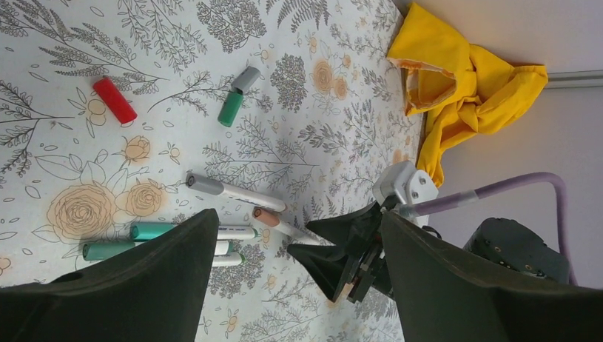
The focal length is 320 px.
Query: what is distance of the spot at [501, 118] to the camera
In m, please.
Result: 0.645
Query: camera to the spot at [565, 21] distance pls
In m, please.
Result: 0.510
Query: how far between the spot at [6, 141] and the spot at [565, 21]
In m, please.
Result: 0.719
